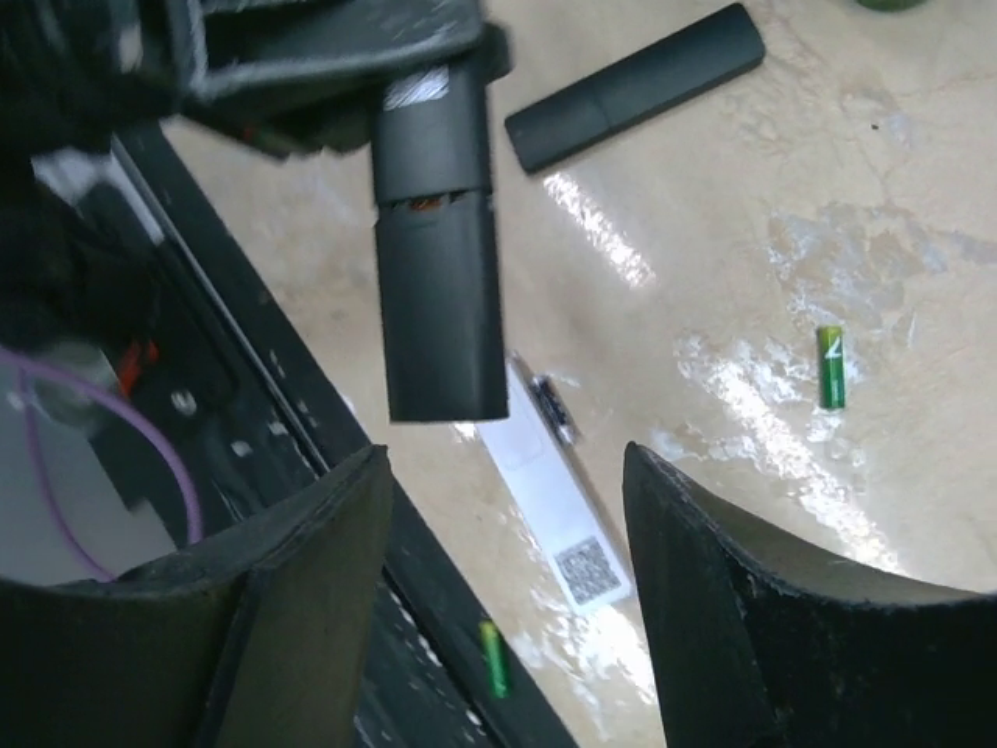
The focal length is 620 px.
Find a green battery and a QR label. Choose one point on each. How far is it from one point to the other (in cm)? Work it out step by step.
Green battery: pixel (829, 335), depth ≈ 31.7 cm
QR label: pixel (583, 564), depth ≈ 32.3 cm
Offset across the image ≈ 17.6 cm
Depth offset = 32.3 - 31.7 = 0.6 cm
Total distance = √(offset across the image² + depth offset²) = √(17.6² + 0.6²) = 17.6 cm
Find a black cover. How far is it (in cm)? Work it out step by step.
Pixel: (722, 45)
Opposite edges: (515, 149), (756, 29)
Span in the image = √((756 - 515)² + (149 - 29)²) = 269 px
True span ≈ 14.8 cm
Distance = focal length × true span / span in the image = 620 × 14.8 / 269 = 34.1 cm
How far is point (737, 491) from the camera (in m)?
0.328
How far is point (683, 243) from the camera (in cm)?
34.8
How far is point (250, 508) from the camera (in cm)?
39.1
